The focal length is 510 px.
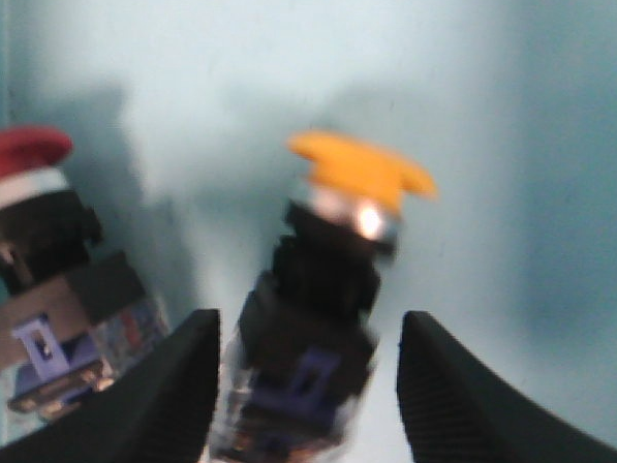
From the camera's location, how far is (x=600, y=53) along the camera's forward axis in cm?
15.6

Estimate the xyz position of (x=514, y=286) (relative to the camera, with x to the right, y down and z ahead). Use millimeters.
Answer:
(64, 17, 160)

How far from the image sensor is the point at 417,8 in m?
0.163

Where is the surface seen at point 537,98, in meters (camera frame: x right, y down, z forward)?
(0.071, -0.041, 0.159)

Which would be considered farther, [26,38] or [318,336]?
[26,38]

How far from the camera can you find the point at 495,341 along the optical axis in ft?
0.530

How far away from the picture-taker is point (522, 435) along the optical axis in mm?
69

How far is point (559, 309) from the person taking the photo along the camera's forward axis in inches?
6.24

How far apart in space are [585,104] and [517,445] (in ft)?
0.415

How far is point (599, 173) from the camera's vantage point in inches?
6.16

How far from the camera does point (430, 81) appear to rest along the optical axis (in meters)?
0.163

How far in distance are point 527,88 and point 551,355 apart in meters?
0.083

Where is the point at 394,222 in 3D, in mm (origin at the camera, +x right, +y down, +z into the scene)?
(22, -2, 132)

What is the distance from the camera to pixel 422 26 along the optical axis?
0.163 meters

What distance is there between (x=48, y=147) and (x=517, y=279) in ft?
0.468

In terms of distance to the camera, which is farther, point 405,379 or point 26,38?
point 26,38

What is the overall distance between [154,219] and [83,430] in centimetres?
10.9

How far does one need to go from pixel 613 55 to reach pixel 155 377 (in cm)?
15.9

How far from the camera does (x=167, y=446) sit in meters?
0.079

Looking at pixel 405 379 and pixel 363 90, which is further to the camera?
pixel 363 90

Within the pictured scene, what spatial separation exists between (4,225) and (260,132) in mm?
78
